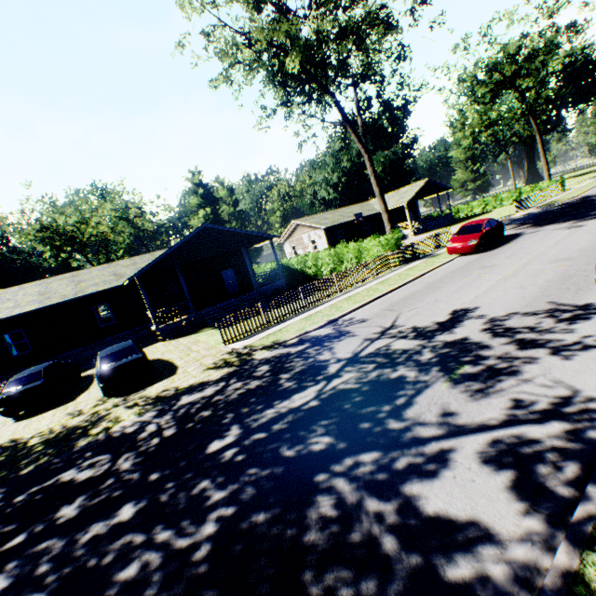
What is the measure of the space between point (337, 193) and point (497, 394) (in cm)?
5717

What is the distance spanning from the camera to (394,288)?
1477 cm

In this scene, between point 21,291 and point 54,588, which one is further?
point 21,291

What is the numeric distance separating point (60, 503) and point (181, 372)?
19.7 ft

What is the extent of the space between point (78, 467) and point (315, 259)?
74.5ft

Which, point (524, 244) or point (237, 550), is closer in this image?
point (237, 550)

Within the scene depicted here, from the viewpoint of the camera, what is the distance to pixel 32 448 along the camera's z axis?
8.92 m

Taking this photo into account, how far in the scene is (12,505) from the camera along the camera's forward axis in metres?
6.40

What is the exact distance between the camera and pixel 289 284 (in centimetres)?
2955

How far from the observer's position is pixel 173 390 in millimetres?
10164

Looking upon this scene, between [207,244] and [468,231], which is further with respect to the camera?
[207,244]

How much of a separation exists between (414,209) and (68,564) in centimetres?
5130

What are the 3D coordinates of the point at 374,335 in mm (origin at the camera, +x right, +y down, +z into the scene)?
(2500, 1227, 9695)

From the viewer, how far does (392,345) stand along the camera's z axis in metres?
8.58

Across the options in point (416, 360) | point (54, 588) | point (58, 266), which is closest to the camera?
point (54, 588)

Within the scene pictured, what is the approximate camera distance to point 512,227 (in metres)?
22.4

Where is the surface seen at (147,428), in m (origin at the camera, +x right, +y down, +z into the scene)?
(-4.04, 3.52, 8.01)

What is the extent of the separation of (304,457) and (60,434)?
878 centimetres

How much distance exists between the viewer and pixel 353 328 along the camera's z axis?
1106 centimetres

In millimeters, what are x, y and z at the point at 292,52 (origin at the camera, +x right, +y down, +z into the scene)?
(-280, -13394, 16266)

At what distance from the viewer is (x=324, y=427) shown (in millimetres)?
5809

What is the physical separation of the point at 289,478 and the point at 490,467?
2910mm

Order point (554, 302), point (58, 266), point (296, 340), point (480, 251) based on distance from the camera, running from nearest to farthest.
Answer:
1. point (554, 302)
2. point (296, 340)
3. point (480, 251)
4. point (58, 266)
